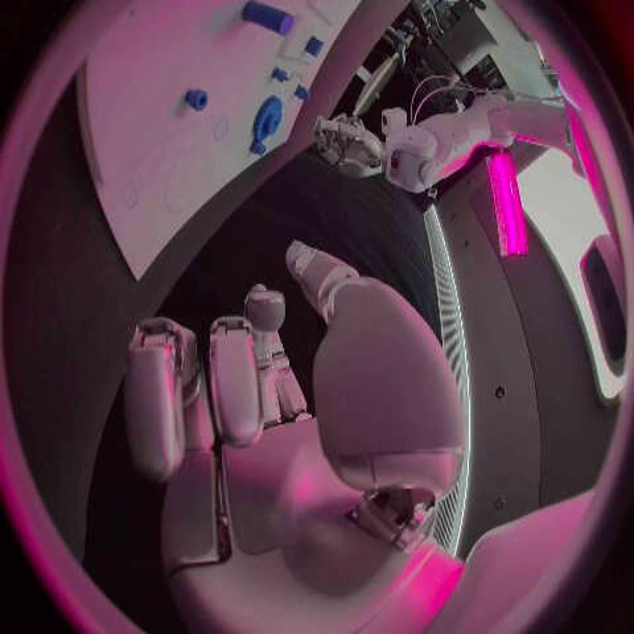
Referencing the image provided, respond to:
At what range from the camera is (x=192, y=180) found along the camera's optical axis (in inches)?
6.19

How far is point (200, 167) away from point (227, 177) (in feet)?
0.282

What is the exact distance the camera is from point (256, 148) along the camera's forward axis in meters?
0.232

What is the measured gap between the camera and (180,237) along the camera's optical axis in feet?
0.680

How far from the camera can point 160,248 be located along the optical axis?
168 mm

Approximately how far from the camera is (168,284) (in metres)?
0.234

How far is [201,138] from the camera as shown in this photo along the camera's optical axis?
0.411 feet

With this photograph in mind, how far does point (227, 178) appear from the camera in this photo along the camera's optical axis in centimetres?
23.5

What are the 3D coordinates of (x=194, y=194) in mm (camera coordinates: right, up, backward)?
(-148, 125, -179)

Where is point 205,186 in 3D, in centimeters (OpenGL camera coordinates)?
(-14.2, 14.1, -19.2)

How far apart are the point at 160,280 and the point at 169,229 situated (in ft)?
0.246

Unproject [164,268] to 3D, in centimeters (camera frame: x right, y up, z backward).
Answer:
(-21.1, 5.7, -20.4)

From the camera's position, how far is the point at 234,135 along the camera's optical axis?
17.4cm

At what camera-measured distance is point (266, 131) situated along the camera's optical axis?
0.213 m
